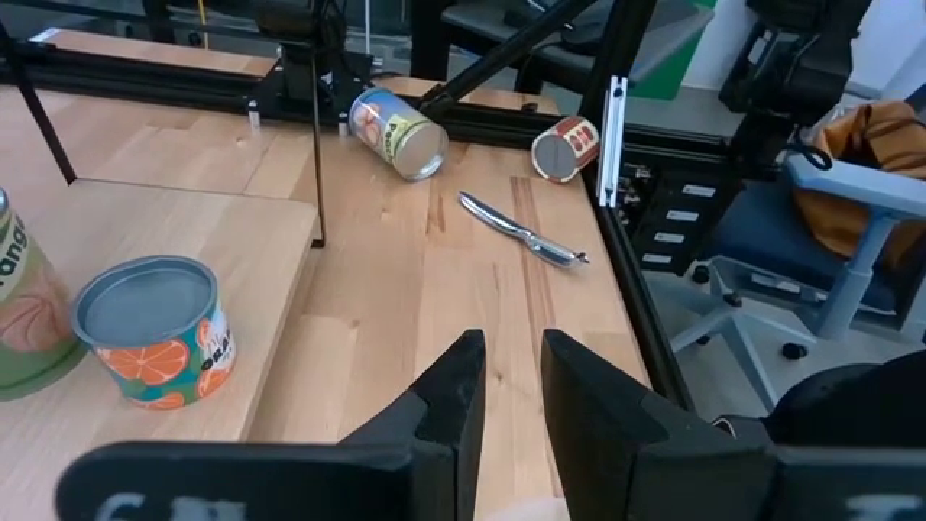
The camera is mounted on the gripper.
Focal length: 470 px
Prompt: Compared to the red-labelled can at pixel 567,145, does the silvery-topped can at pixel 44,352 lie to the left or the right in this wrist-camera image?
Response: Left.

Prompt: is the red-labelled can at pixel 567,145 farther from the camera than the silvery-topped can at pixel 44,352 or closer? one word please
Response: Farther.

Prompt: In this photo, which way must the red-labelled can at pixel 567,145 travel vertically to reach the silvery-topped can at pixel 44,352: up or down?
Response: Down.

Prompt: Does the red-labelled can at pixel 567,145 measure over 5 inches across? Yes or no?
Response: No.

